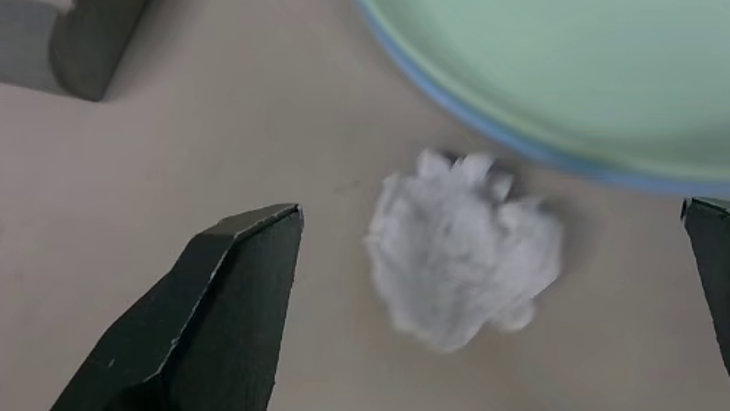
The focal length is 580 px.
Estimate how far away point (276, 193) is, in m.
0.16
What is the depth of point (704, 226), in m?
0.10
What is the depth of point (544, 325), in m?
0.14
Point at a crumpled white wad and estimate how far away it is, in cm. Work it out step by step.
Position in the image: (460, 264)
Endpoints: (376, 202), (537, 299)
Size in the image = √((537 - 376)² + (299 - 202)²) = 188 px
Physical size ≈ 4.9 cm
Distance = focal length × physical size / size in the image = 580 × 4.9 / 188 = 15.1 cm
